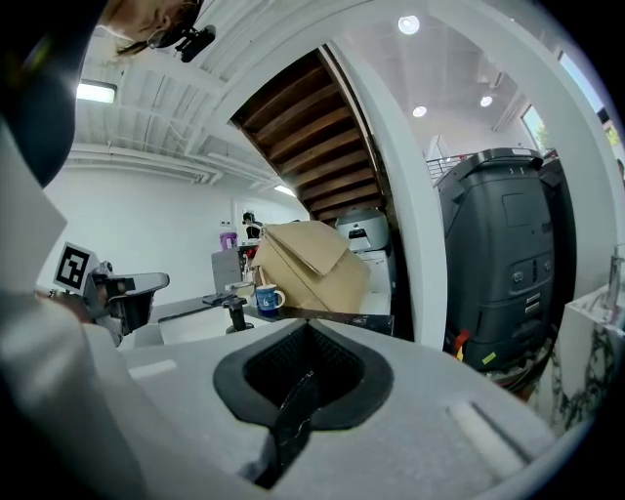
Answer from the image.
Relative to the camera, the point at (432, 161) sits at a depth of 3.96 m.
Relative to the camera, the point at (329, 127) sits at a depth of 1.34 m.
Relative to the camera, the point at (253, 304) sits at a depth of 0.56 m.
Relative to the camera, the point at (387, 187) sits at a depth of 1.99 m.
